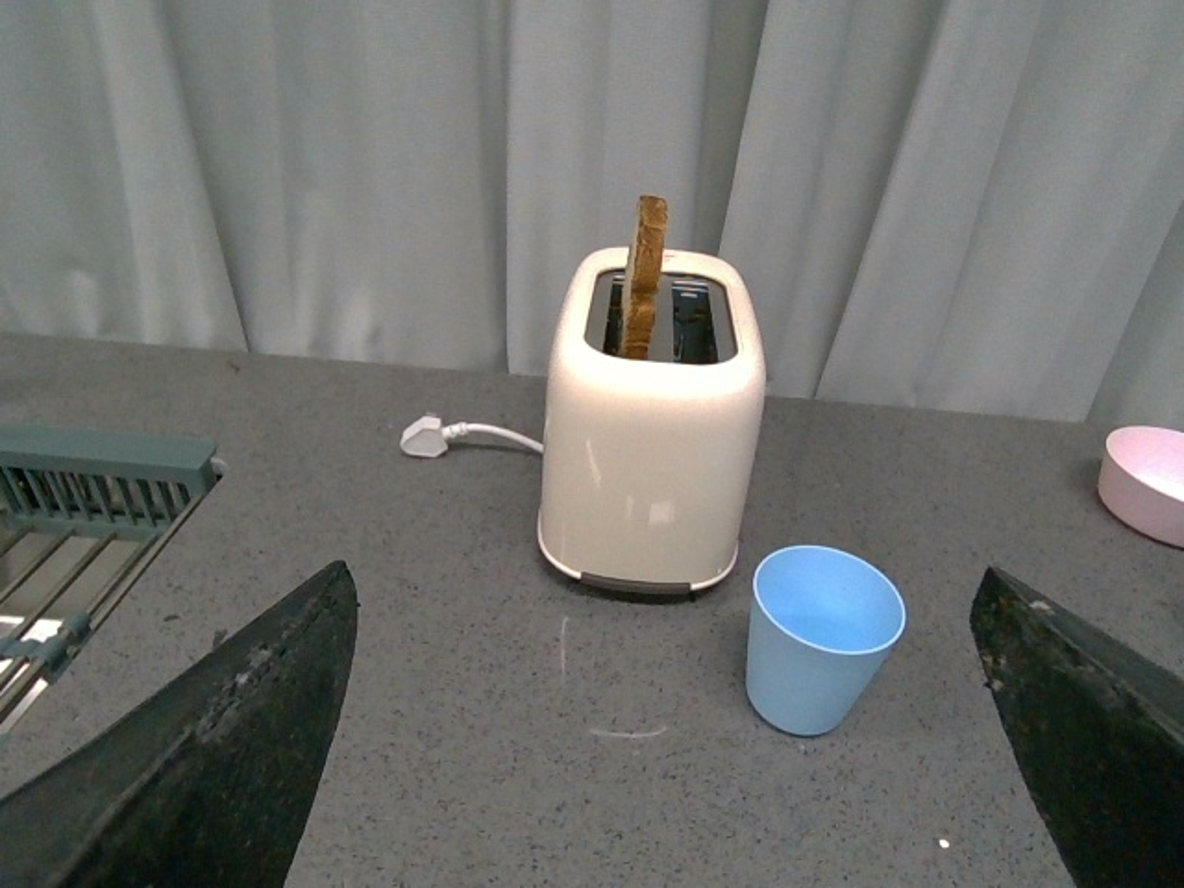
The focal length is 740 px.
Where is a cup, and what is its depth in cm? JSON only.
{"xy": [827, 615], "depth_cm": 42.9}
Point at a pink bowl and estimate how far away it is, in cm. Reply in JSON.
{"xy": [1140, 481], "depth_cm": 56.6}
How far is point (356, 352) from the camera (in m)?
0.759
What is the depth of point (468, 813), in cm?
36.1
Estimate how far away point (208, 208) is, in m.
0.673
